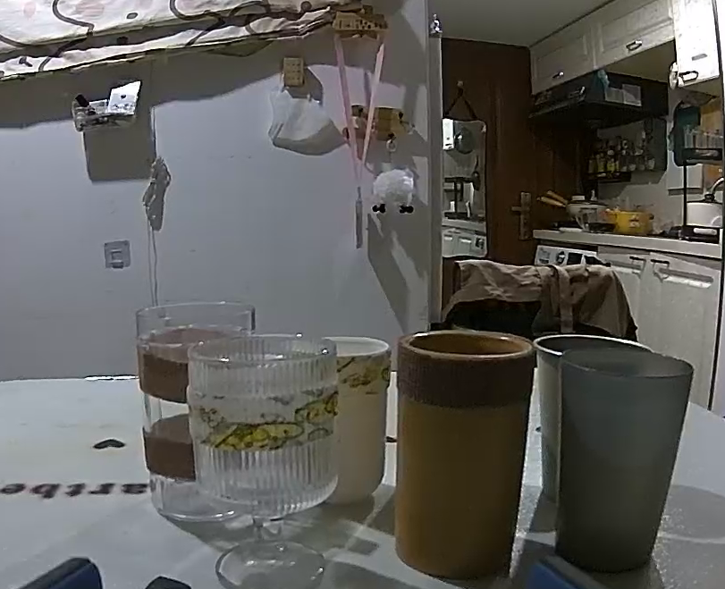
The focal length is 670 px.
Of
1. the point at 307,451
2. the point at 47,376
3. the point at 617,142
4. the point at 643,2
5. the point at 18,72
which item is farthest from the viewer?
the point at 617,142

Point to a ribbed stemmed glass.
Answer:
(262, 441)

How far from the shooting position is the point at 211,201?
1.35 meters

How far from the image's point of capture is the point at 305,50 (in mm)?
1331

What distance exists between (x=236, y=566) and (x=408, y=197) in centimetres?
107.8

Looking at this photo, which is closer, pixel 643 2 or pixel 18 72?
pixel 18 72

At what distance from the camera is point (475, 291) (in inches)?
54.96

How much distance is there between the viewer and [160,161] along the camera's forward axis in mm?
1324

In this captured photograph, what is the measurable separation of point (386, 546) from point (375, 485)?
0.07 meters

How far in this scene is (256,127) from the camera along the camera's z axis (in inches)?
52.87

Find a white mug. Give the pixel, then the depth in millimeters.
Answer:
[360,414], 405 millimeters

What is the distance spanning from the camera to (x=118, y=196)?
4.327ft

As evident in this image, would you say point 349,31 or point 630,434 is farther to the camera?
point 349,31

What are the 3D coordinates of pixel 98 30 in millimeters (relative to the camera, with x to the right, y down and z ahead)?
(-530, -567, 1234)

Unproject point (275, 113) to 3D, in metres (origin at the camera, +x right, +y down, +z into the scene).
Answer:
(-0.174, -0.379, 1.345)

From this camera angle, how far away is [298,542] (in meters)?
0.36

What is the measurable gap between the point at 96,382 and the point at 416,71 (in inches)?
37.74

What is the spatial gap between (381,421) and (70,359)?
43.90 inches

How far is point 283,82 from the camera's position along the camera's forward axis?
133.9 centimetres

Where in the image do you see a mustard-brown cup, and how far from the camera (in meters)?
(463,454), 0.316 meters
